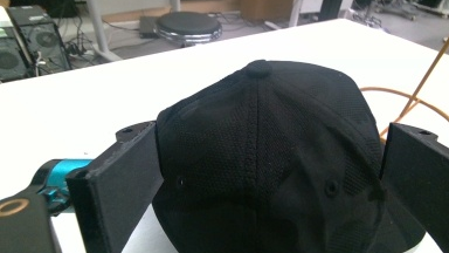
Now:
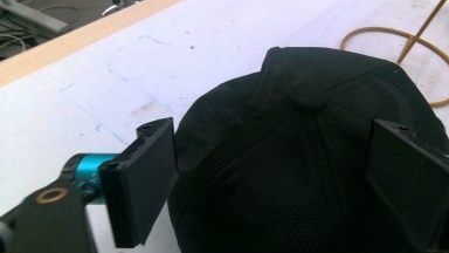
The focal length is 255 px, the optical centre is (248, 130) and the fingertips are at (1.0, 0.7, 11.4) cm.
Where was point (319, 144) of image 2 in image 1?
[256, 95]
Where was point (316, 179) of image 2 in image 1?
[245, 115]
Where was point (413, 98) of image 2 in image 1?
[345, 92]
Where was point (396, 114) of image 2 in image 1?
[322, 92]
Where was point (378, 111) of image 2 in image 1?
[308, 87]
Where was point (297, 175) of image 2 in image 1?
[234, 110]
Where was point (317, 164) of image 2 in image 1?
[249, 106]
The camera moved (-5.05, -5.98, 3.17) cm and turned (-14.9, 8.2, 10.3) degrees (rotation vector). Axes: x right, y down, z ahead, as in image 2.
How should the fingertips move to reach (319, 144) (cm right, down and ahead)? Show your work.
Same point in image 1: (256, 95)
Lens distortion: small
With the camera's turn undone = (256, 95) rotated by (14.9, -8.2, -10.3) degrees = (205, 25)
Disparity in y = 25 - 144 = -119 px
Pixels from centre = 25 - 130 = -105 px
Depth = (focal length * move down - pixels from centre * move ahead) / disparity = (255 * (-5.98) - (-105) * 3.17) / (-119) = (-1524.9 - (-332.85)) / (-119) = -1192.05 / (-119) = 10.0 cm
Right of the camera = (x - centre x) * depth / focal length = (319 - 248) * 10.0 / 255 = 2.8 cm
Down from the camera = (y - centre y) * depth / focal length = (144 - 130) * 10.0 / 255 = 0.5 cm
From the fingertips = (right, down, depth) - fingertips = (2.8, 0.5, 10.0) - (1.0, 0.7, 11.4) = (1.8, -0.2, -1.4) cm
Between the fingers? yes
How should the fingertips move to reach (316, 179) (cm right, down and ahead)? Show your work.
Same point in image 1: (245, 115)
Lens distortion: small
With the camera's turn undone = (245, 115) rotated by (14.9, -8.2, -10.3) degrees = (198, 50)
Disparity in y = 50 - 179 = -129 px
Pixels from centre = 50 - 130 = -80 px
Depth = (focal length * move down - pixels from centre * move ahead) / disparity = (255 * (-5.98) - (-80) * 3.17) / (-129) = (-1524.9 - (-253.6)) / (-129) = -1271.3 / (-129) = 9.9 cm
Right of the camera = (x - centre x) * depth / focal length = (316 - 248) * 9.9 / 255 = 2.6 cm
Down from the camera = (y - centre y) * depth / focal length = (179 - 130) * 9.9 / 255 = 1.9 cm
From the fingertips = (right, down, depth) - fingertips = (2.6, 1.9, 9.9) - (1.0, 0.7, 11.4) = (1.6, 1.2, -1.5) cm
Between the fingers? yes
